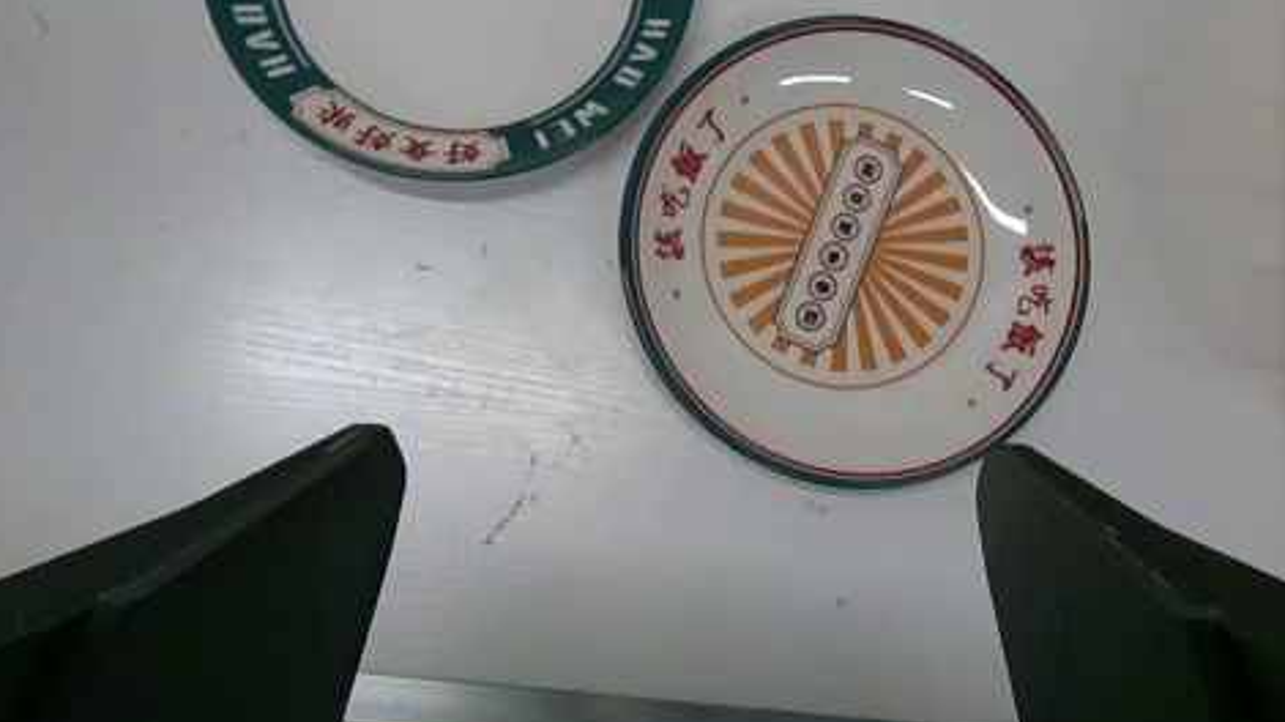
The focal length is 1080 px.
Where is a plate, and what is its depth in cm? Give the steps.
Pixel: (851, 231)
Opposite edges: (854, 17), (854, 485)
Size in the image = 485 − 17 = 468 px
True size ≈ 19.6 cm
Distance from the camera = focal length × true size / size in the image = 1080 × 19.6 / 468 = 45.2 cm
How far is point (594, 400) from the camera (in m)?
0.440
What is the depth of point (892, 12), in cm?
48.2
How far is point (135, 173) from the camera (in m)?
0.427
